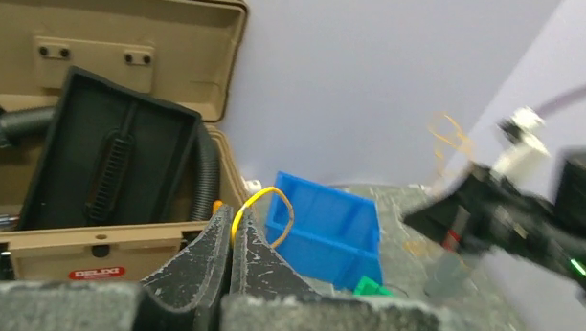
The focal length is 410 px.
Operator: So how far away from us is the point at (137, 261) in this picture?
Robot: Approximately 59.0 centimeters.
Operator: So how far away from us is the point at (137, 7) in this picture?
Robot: Approximately 59.2 centimeters.
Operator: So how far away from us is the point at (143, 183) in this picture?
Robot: Approximately 64.6 centimeters.
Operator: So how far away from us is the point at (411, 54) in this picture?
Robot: Approximately 83.8 centimeters.
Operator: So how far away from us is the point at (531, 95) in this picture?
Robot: Approximately 92.1 centimeters.
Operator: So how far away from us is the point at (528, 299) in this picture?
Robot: Approximately 91.0 centimeters.
